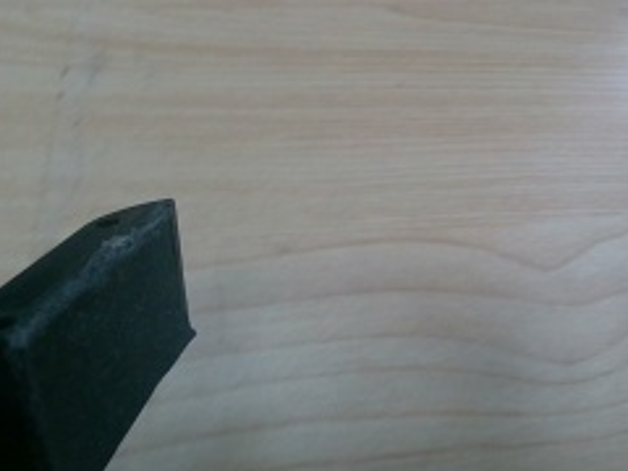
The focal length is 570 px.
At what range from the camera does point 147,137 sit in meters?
0.163

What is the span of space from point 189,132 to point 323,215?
0.153 feet

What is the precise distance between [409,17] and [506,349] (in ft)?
0.412

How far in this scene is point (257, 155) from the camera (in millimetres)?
159

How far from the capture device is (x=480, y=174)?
0.514 ft

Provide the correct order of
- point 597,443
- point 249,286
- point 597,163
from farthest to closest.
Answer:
point 597,163 > point 249,286 > point 597,443

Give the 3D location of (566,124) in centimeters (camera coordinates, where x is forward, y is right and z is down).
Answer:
(16.8, 7.9, -3.5)

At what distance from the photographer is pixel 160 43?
0.185m

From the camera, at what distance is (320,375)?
0.125 m

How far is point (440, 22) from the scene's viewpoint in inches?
7.68

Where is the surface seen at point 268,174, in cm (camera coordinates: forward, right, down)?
(15.6, -1.2, -1.7)

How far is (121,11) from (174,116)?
0.173 ft

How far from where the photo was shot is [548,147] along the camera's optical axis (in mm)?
162

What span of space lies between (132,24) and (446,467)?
161 mm

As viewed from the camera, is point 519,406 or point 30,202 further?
point 30,202

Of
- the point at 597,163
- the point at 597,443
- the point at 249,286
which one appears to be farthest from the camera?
the point at 597,163

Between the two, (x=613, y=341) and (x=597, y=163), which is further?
(x=597, y=163)

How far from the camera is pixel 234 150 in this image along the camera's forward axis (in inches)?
6.30

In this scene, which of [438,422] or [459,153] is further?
[459,153]

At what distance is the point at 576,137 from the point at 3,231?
0.157 meters

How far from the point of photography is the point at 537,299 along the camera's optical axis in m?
0.134

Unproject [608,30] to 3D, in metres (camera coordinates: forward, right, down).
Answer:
(0.195, 0.110, -0.077)

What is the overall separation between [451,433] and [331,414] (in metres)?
0.025
